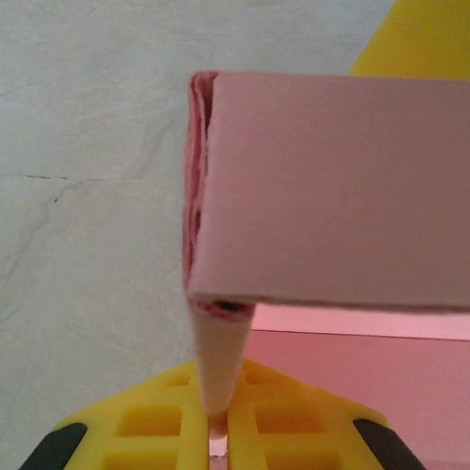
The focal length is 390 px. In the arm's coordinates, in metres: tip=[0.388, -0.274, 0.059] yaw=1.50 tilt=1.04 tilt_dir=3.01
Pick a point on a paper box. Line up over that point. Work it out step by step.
Paper box: at (367, 196)
Spot straight below the gripper: (217, 381)
Error right in the picture ~ 0.011 m
Error up in the picture ~ 0.008 m
Picture right, in the arm's axes = (cos(yaw), sin(yaw)) = (cos(1.50), sin(1.50)) = (0.071, 0.997)
Picture up, in the arm's axes = (-sin(yaw), cos(yaw)) = (-0.997, 0.071)
Move = error right * picture right + error up * picture up = 0.011 * (0.071, 0.997) + 0.008 * (-0.997, 0.071) = (-0.007, 0.012) m
Goal = tip + move = (0.388, -0.274) + (-0.007, 0.012) = (0.381, -0.262) m
Distance to move = sqrt((-0.007)**2 + 0.012**2) = 0.014 m
Lined up already (within 0.02 m)? 0.014 < 0.02, so yes
